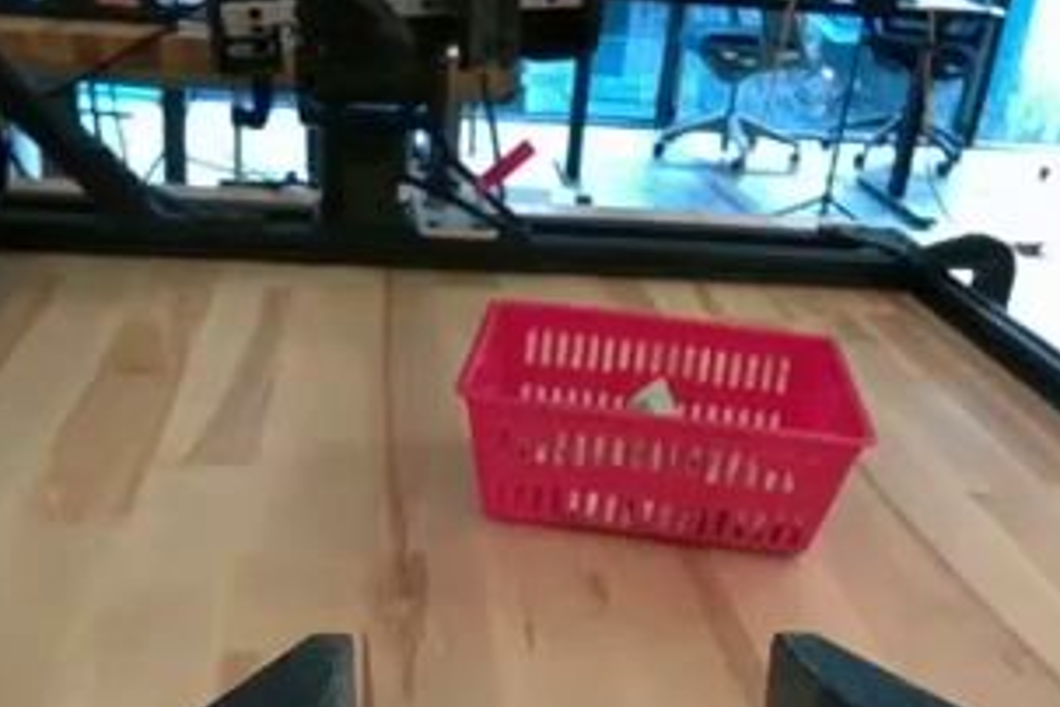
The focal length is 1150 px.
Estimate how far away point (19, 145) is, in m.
0.737
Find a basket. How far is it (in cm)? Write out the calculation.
Pixel: (715, 474)
Edge pixels: (468, 404), (860, 452)
Size in the image = √((860 - 468)² + (452 - 404)²) = 395 px
Real size ≈ 13.9 cm
Distance from the camera = focal length · real size / size in the image = 1150 · 13.9 / 395 = 40.5 cm
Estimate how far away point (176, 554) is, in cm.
41.0
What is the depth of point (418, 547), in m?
0.424
